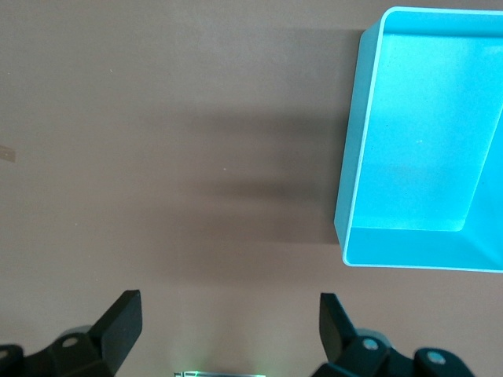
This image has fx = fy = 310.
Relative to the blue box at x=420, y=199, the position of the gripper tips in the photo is lower.
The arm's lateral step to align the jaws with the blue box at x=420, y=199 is 0.288m right.
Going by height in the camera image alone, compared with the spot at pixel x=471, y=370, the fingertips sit higher.
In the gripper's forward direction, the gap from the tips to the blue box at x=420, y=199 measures 0.334m.
